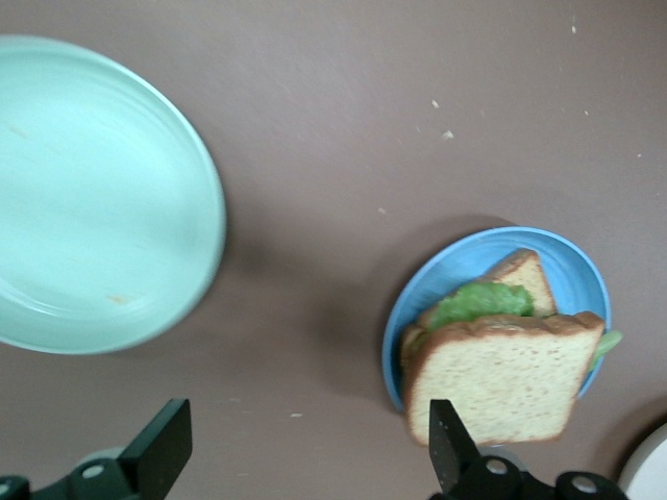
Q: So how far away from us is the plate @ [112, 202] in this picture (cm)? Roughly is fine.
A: 28 centimeters
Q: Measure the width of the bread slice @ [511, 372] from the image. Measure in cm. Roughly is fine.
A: 14 centimeters
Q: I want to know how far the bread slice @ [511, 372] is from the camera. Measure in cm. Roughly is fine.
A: 29 centimeters
